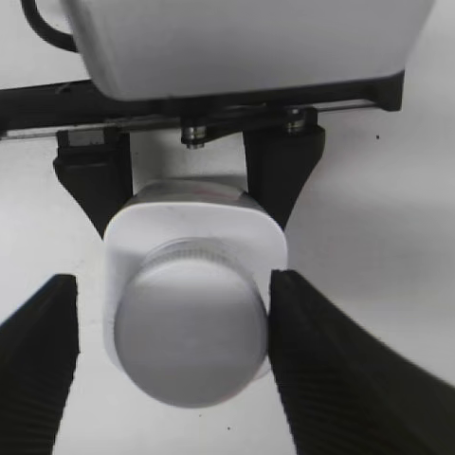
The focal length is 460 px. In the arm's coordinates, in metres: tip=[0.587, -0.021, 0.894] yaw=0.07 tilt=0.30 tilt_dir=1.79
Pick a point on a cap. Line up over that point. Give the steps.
Cap: pixel (190, 323)
Going straight down, the gripper lands at: (174, 307)
Gap right in the image ≈ 0.004 m
Gap up in the image ≈ 0.000 m
Image right, in the arm's axes = (cos(yaw), sin(yaw)) = (cos(0.07), sin(0.07)) = (0.998, 0.070)
Image up, in the arm's axes = (-sin(yaw), cos(yaw)) = (-0.070, 0.998)
Move = gap right × image right + gap up × image up = 0.004 × (0.998, 0.070) + 0.000 × (-0.070, 0.998) = (0.004, 0.000) m
New position = tip + move = (0.587, -0.021) + (0.004, 0.000) = (0.591, -0.021) m
Length of the move = √(0.004² + 0.000²) = 0.004 m
Already lined up (within 0.02 m)? 0.004 < 0.02, so yes
